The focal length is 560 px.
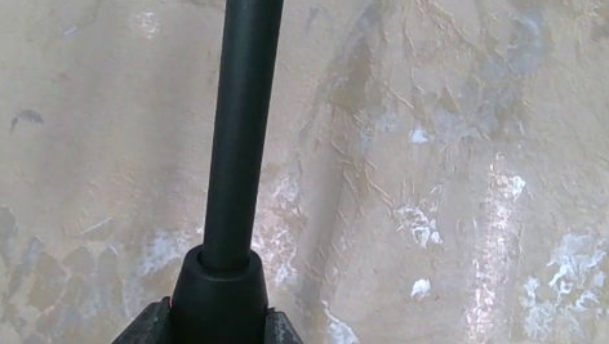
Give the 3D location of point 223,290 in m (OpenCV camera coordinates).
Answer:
(-0.019, 0.027, 0.124)

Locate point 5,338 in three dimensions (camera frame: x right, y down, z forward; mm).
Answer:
(-159, 88, 272)

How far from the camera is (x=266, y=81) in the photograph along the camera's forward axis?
0.116 metres

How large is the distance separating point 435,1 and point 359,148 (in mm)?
89

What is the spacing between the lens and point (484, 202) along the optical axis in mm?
284

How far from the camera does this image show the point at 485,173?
0.945 feet

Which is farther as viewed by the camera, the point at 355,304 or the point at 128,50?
the point at 128,50

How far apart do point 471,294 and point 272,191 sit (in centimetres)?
11.0

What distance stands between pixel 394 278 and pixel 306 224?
5.1cm

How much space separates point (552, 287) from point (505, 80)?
106 mm

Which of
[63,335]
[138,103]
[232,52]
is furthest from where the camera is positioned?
[138,103]

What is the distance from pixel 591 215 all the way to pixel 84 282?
25.7 cm

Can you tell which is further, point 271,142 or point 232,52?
point 271,142

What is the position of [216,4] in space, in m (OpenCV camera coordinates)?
(-0.050, -0.092, 0.314)

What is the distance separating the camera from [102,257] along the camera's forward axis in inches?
11.09

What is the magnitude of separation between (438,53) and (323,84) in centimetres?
6.1

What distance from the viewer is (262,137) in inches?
4.74

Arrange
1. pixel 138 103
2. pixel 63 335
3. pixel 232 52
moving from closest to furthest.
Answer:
pixel 232 52
pixel 63 335
pixel 138 103

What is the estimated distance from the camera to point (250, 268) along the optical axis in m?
0.130

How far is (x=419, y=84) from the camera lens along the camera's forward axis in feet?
0.984

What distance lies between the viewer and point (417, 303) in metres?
0.273

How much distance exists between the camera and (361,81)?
30.1 centimetres

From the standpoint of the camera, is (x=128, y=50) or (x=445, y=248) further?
(x=128, y=50)
